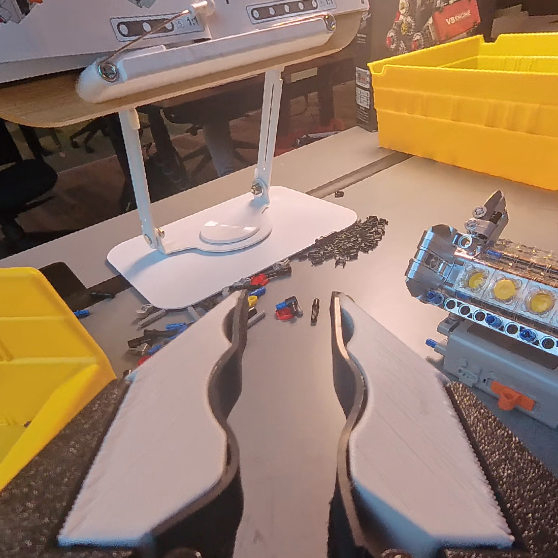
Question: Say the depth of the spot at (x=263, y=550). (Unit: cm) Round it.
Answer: 17

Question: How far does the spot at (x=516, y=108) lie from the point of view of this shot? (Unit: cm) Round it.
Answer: 42

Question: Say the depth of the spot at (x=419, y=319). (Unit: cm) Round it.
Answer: 28

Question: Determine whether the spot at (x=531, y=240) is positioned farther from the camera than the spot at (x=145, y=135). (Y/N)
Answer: N

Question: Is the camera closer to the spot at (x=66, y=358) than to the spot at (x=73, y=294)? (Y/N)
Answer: Y

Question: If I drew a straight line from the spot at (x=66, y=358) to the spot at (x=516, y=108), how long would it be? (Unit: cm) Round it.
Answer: 45

